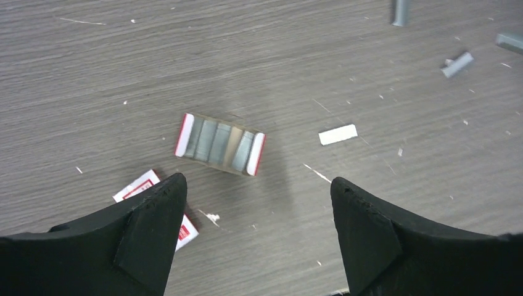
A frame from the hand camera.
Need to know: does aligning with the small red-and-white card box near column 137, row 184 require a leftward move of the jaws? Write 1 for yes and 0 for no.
1
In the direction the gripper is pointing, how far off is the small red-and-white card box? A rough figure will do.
0.04 metres
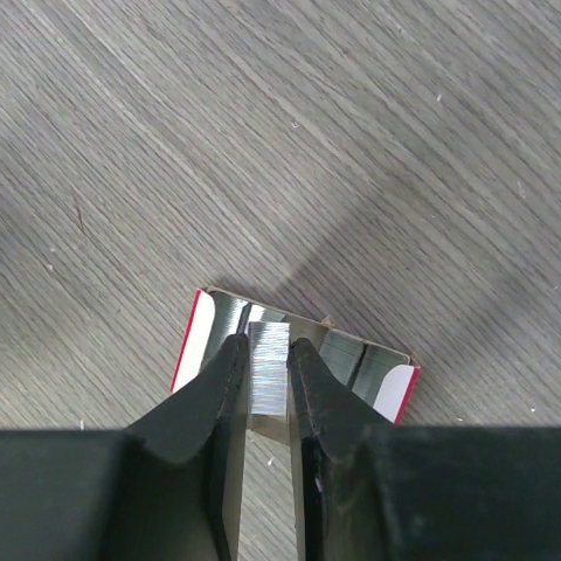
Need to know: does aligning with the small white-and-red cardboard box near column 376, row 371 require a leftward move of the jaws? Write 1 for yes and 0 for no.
0
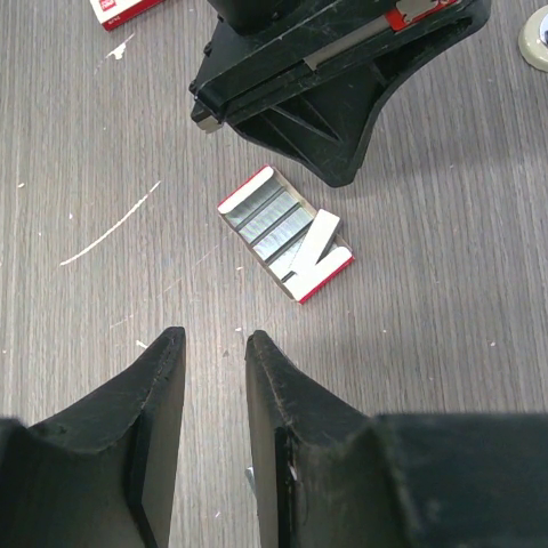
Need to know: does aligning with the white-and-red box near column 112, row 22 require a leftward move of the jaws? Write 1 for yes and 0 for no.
1
